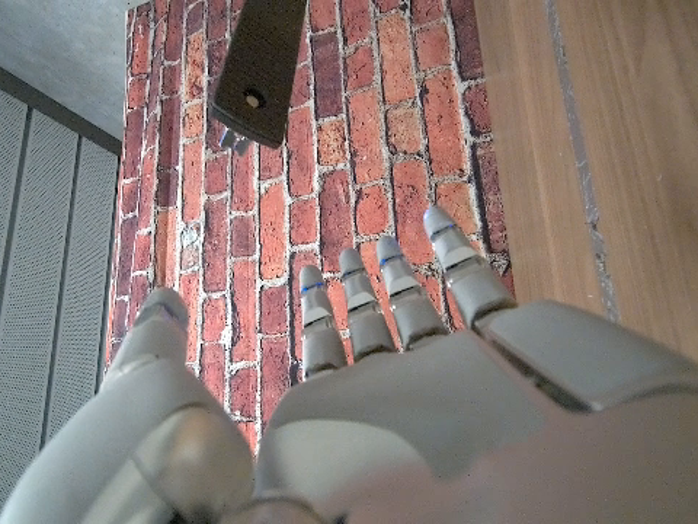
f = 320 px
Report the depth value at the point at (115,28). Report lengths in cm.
101.1cm
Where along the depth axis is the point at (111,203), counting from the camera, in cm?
146.2cm
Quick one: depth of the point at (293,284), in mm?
613mm
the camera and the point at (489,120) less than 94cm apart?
Yes
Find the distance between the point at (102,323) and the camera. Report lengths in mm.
1342mm
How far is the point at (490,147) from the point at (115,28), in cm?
122.7cm
